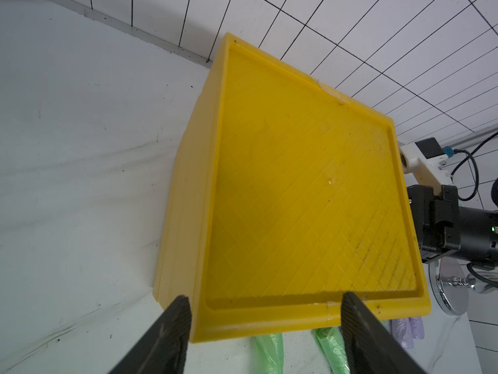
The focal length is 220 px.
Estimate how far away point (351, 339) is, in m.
0.082
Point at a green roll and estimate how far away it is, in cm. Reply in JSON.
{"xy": [268, 344], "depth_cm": 30.0}
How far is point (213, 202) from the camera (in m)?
0.125
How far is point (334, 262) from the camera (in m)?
0.158
